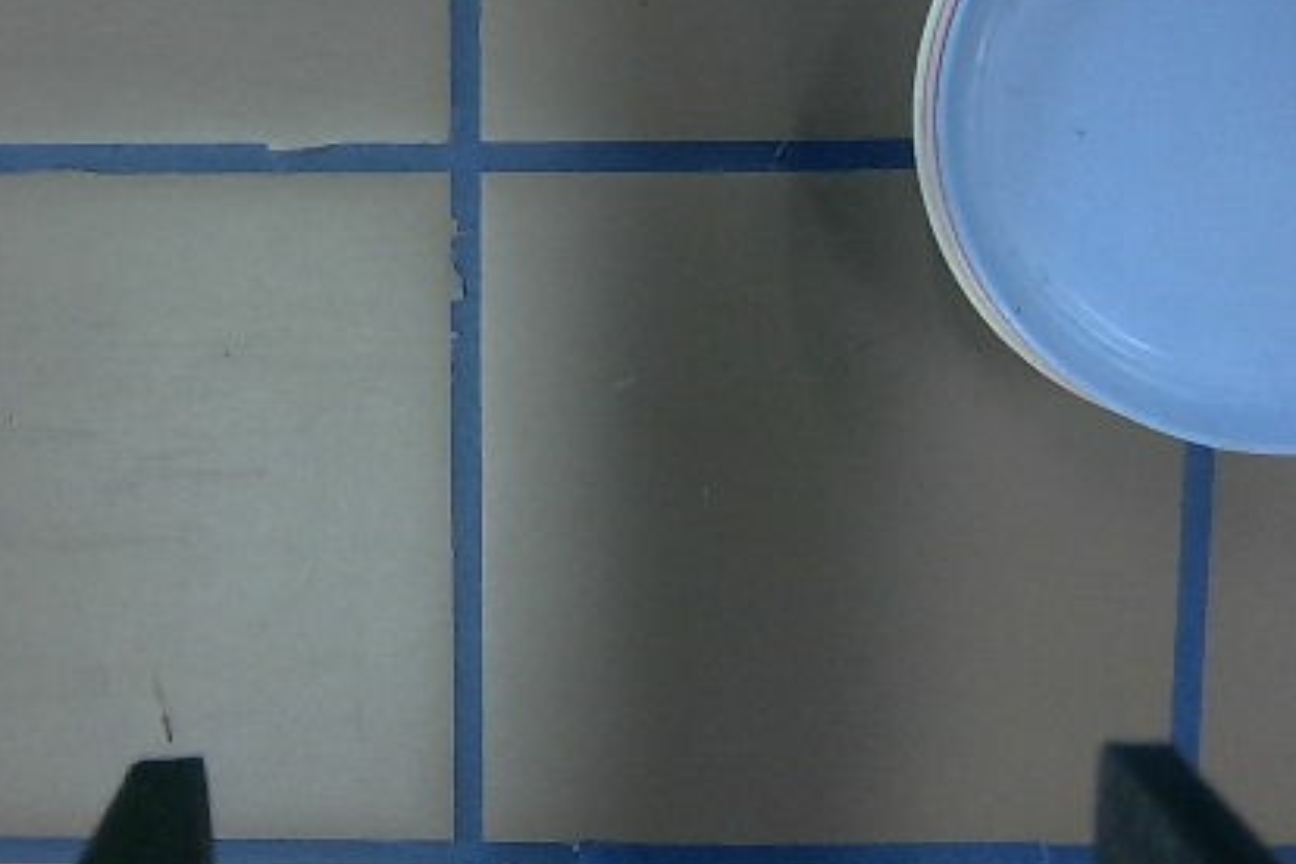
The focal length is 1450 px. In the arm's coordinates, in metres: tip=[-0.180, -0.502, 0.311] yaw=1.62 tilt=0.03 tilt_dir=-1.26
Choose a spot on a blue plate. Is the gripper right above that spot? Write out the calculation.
Blue plate: pixel (1228, 154)
Where the gripper would land: (599, 325)
Gap right in the picture ≈ 0.199 m
Gap up in the picture ≈ 0.055 m
Picture right, in the arm's axes = (cos(yaw), sin(yaw)) = (cos(1.62), sin(1.62)) = (-0.049, 0.999)
Picture up, in the arm's axes = (-sin(yaw), cos(yaw)) = (-0.999, -0.049)
Move = gap right × picture right + gap up × picture up = 0.199 × (-0.049, 0.999) + 0.055 × (-0.999, -0.049) = (-0.065, 0.196) m
Target = tip + move = (-0.180, -0.502) + (-0.065, 0.196) = (-0.245, -0.306) m
Length of the move = √((-0.065)² + 0.196²) = 0.206 m
Lined up (within 0.02 m)? 0.206 ≥ 0.02, so no
